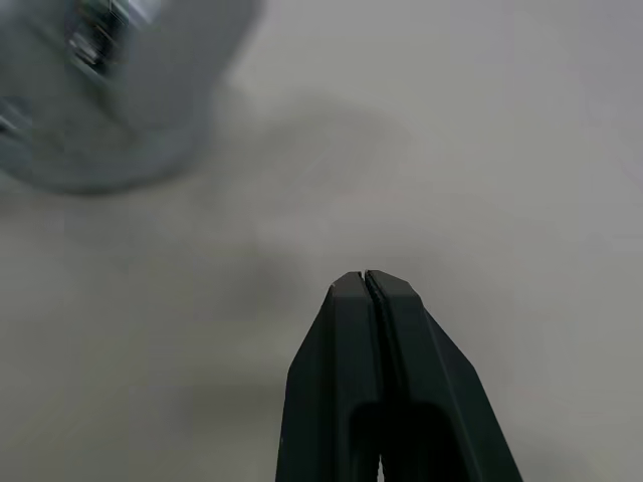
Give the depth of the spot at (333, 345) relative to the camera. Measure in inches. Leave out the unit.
2.6

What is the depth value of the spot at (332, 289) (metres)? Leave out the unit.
0.079

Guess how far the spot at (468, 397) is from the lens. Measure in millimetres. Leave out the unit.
60

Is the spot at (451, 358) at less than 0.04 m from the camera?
no

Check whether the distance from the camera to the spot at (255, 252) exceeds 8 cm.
yes

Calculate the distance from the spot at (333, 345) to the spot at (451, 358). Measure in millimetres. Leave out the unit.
20

